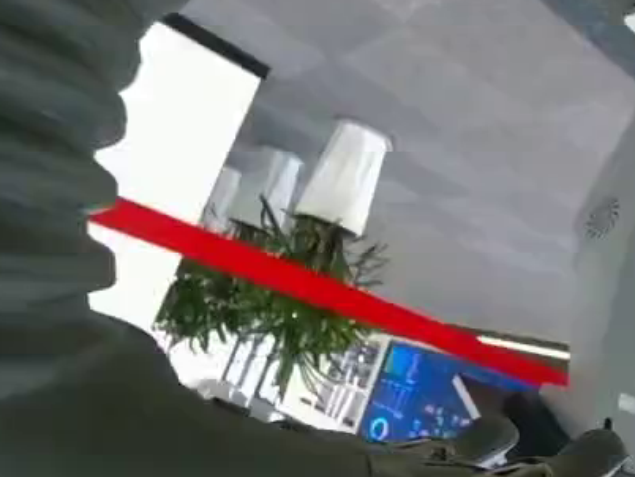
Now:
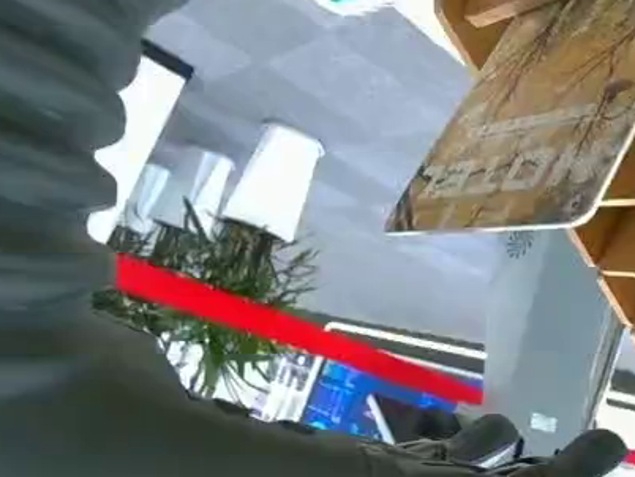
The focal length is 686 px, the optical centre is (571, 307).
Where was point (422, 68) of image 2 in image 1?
[494, 56]
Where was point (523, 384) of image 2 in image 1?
[611, 364]
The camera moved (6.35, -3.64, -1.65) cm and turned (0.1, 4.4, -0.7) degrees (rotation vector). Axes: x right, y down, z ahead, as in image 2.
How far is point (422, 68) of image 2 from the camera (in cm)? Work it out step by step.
Same point in image 1: (494, 56)
Lens distortion: small
Without the rotation = (494, 56) rotated by (-0.1, -4.4, 0.7) degrees = (443, 53)
Disparity in x = 443 - 422 = 21 px
Pixels from centre = 443 - 571 = -128 px
Depth = (focal length * move right - pixels from centre * move ahead) / disparity = (686 * 6.35 - (-128) * (-1.65)) / 21 = (4356.1 - 211.2) / 21 = 4144.9 / 21 = 197.4 cm
